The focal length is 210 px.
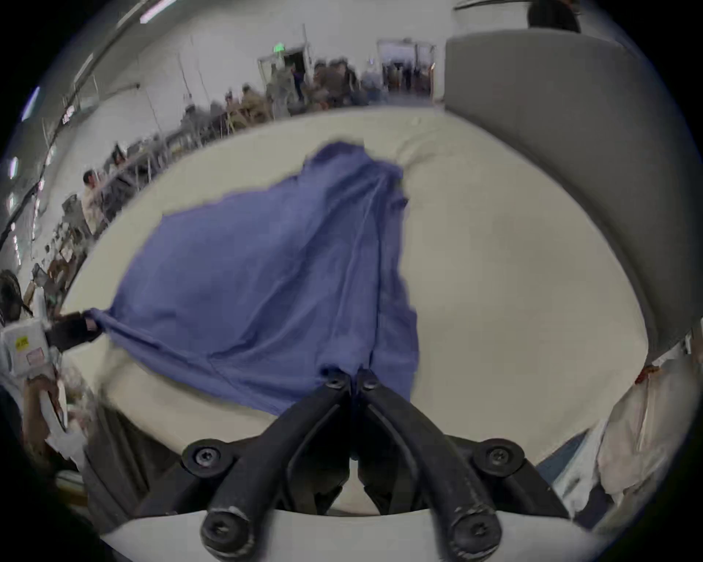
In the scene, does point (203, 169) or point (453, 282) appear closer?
point (453, 282)

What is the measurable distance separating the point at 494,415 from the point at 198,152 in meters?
1.654

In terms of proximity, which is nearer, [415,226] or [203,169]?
[415,226]

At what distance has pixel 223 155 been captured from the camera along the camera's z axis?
64.2 centimetres

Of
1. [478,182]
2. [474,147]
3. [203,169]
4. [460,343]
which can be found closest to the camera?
[460,343]

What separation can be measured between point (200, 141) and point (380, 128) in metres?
4.914

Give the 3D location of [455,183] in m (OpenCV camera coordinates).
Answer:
(0.184, -0.174, 0.314)

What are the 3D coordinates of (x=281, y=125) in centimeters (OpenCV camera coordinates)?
(-34.6, -77.5, 81.0)

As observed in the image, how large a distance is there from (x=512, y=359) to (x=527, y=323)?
0.043m

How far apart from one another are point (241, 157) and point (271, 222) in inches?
21.97

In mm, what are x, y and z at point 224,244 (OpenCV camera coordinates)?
(-170, -49, 243)

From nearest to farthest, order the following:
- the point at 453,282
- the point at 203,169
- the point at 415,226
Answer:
the point at 453,282, the point at 415,226, the point at 203,169

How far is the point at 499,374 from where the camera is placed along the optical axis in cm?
14.3

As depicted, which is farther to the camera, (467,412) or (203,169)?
(203,169)

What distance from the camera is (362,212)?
0.865 feet

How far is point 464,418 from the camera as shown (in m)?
0.131

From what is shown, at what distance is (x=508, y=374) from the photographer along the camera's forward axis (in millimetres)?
141

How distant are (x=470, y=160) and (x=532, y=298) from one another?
0.369 metres

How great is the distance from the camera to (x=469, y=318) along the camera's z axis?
176 mm

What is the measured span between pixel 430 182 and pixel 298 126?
742mm

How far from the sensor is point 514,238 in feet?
0.737

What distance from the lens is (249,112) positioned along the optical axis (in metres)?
3.512

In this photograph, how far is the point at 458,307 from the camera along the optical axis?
18.5cm
